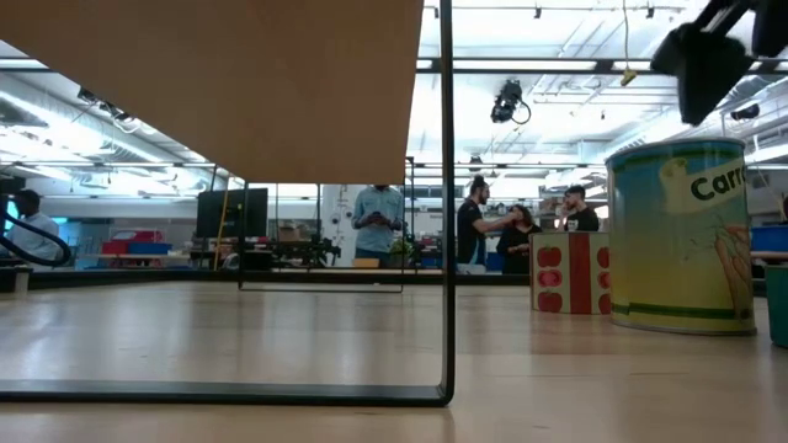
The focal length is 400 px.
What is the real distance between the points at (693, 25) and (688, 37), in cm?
1.0
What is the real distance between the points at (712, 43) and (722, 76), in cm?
3.2
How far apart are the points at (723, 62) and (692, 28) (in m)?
0.04
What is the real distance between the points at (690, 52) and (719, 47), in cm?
2.4
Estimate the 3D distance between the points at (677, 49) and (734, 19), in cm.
3.5
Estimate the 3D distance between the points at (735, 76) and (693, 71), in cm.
2.7
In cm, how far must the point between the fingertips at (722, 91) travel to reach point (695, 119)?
3.6
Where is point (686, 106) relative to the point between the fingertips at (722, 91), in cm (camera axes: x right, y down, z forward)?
0.5, -0.1, 3.7
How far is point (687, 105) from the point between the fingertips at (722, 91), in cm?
3.7
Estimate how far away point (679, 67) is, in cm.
30.6
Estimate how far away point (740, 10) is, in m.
0.27
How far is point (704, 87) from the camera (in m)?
0.29
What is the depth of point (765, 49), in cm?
20.9
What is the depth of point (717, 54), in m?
0.30
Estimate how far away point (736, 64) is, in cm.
29.1
